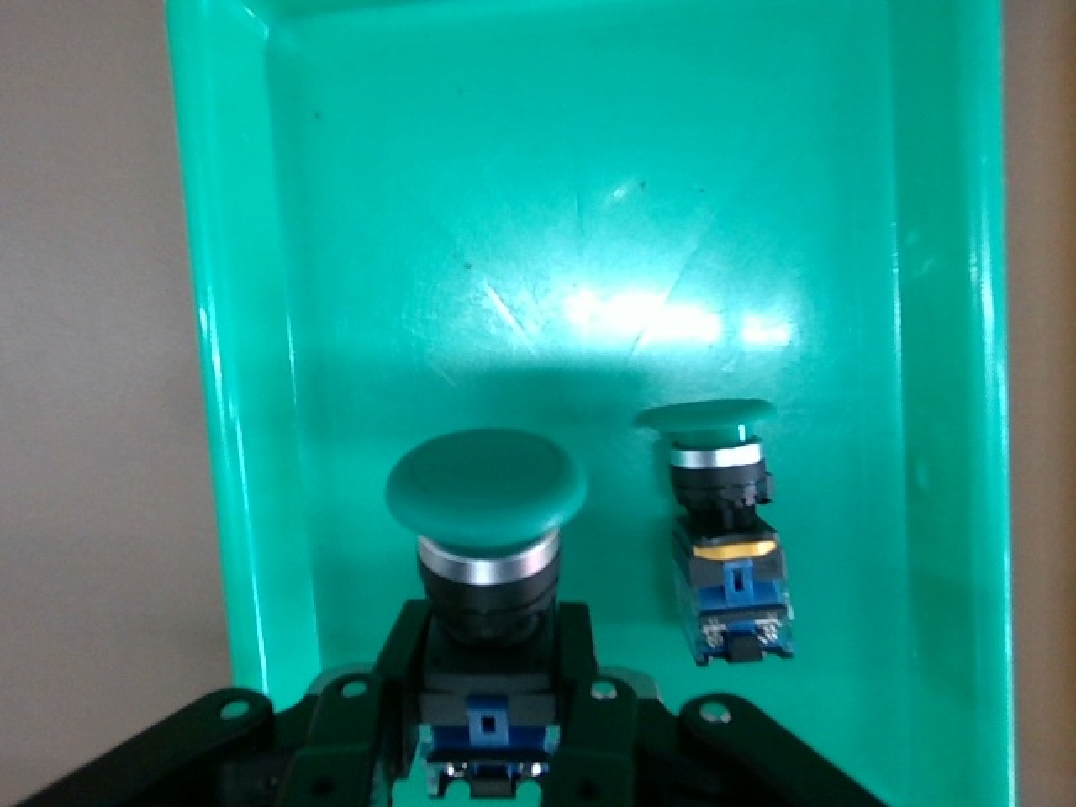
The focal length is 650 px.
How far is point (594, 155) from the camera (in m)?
0.220
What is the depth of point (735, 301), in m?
0.221
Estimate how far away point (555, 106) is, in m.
0.220
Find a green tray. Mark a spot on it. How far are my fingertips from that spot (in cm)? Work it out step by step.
Where the fingertips would meet: at (499, 642), depth ≈ 16.4 cm
Green tray: at (547, 217), depth ≈ 22.3 cm
Forward = object depth - fingertip depth = 22.3 - 16.4 = 5.9 cm
Right of the fingertips ≈ 1.3 cm
Down from the fingertips ≈ -12.4 cm
Distance = sqrt(forward^2 + right^2 + down^2) = sqrt(5.9^2 + 1.3^2 + (-12.4)^2) = 13.8 cm
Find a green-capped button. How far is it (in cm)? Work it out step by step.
Pixel: (483, 491)
Edge pixels: (385, 492), (585, 492)
Size in the image = 585 - 385 = 200 px
True size ≈ 3.9 cm
Distance from the camera = focal length * true size / size in the image = 650 * 3.9 / 200 = 12.7 cm
